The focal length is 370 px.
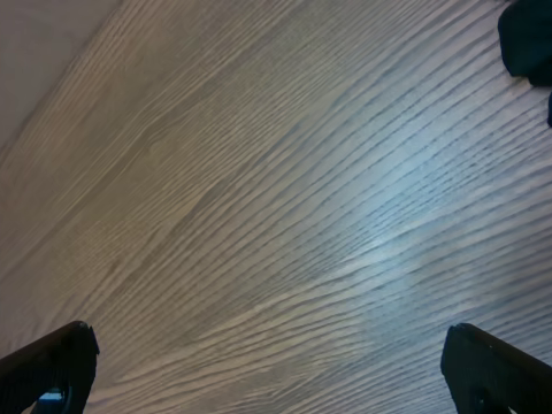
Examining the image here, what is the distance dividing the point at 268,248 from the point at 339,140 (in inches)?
4.45

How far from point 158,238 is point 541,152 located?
1.125 ft

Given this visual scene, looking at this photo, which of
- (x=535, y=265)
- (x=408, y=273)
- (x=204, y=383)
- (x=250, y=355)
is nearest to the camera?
(x=535, y=265)

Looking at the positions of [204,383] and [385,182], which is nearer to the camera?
[385,182]

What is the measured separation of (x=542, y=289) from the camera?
24.3 cm

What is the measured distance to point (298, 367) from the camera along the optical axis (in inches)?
12.74

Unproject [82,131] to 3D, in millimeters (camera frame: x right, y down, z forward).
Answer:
(-239, -93, 453)

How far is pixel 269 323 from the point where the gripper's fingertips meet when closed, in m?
0.251

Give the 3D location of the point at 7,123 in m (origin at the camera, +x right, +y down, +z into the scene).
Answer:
(-0.368, -0.114, 0.499)

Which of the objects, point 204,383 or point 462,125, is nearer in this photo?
point 462,125

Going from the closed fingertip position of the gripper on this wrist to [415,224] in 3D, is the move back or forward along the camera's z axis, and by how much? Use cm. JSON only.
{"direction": "forward", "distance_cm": 18.3}

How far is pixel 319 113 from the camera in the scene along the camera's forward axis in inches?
12.29

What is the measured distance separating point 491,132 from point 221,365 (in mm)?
305

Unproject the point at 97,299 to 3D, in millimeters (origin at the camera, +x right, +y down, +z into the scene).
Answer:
(-215, 112, 444)

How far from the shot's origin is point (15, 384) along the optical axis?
0.065 meters

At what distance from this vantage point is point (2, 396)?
2.46 inches

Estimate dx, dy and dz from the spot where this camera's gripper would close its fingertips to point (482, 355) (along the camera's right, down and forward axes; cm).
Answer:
(4.6, -0.3, -1.5)

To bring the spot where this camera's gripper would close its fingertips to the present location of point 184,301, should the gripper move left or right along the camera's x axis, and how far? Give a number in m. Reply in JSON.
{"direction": "left", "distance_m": 0.092}

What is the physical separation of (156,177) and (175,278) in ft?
0.358

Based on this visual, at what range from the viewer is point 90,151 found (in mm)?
447

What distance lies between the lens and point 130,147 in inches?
16.35

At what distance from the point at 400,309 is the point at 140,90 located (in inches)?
13.47

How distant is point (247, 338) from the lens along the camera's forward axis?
13.66 inches

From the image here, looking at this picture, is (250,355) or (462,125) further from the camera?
(250,355)

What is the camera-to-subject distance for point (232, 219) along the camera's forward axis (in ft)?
1.159

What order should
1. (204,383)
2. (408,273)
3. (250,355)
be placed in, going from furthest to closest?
(204,383), (250,355), (408,273)

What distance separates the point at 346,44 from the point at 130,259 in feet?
1.031
